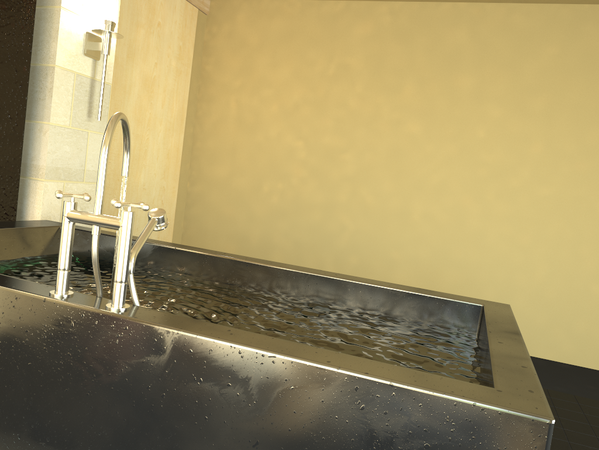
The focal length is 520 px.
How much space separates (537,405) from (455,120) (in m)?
3.48

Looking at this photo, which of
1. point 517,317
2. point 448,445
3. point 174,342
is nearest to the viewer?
point 448,445

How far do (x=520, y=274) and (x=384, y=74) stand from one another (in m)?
1.93

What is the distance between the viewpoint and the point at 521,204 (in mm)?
3989

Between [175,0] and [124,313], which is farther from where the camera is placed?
[175,0]

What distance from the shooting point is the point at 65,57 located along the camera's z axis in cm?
284

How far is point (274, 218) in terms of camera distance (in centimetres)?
463

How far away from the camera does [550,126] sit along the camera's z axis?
391 cm

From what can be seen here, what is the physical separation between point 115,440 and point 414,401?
26.5 inches

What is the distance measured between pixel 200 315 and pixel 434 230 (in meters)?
2.93

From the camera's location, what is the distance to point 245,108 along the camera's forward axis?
15.4 ft

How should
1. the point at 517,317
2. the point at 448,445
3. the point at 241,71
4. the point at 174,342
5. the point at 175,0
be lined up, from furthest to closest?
1. the point at 241,71
2. the point at 175,0
3. the point at 517,317
4. the point at 174,342
5. the point at 448,445

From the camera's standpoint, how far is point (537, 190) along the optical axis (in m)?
3.95

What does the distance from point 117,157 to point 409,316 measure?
276 cm

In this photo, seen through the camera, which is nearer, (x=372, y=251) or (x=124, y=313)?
(x=124, y=313)

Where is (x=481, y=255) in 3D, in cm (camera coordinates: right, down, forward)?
(143, 30, 409)

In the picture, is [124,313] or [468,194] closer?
[124,313]

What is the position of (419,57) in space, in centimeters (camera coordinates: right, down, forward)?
(97, -129, 420)

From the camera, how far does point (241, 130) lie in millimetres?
4707

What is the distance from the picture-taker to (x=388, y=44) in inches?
168

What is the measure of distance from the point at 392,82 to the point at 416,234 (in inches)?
49.7

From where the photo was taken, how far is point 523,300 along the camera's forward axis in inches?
157

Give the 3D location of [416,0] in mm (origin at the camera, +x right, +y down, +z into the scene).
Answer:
(942, -1739, 4167)
